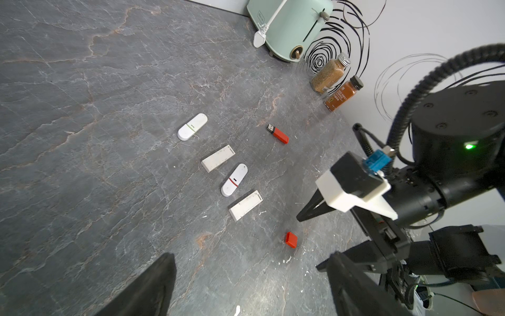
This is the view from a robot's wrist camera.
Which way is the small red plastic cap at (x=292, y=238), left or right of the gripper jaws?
right
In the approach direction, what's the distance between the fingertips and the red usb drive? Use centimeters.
29.3
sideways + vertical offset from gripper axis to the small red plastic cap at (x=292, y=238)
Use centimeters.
right: 6.4 / down: 13.7
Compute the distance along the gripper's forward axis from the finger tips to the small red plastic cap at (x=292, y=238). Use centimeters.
13.0
